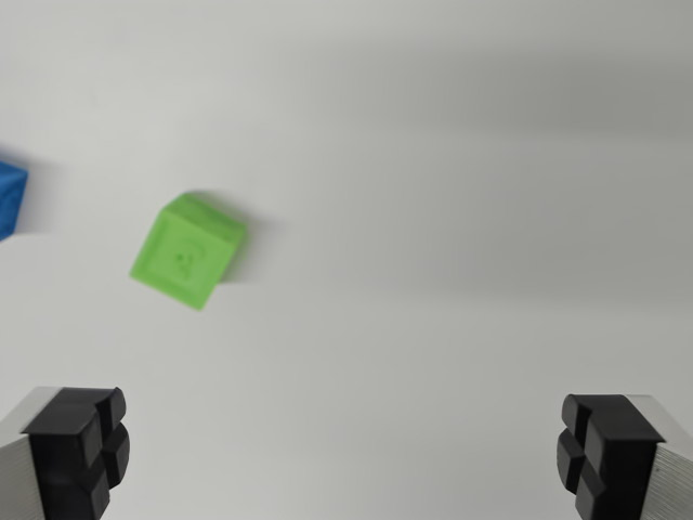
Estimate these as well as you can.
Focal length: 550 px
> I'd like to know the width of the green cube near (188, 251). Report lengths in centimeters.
I'd estimate 5.6 centimeters.
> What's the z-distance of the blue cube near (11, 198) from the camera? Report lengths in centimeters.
I'd say 39.3 centimeters.
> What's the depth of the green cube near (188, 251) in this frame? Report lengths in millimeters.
374 millimeters.
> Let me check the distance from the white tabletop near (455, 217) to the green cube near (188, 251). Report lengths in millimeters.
They're about 198 millimeters apart.
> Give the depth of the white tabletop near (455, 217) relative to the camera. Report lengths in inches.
About 16.6 inches.
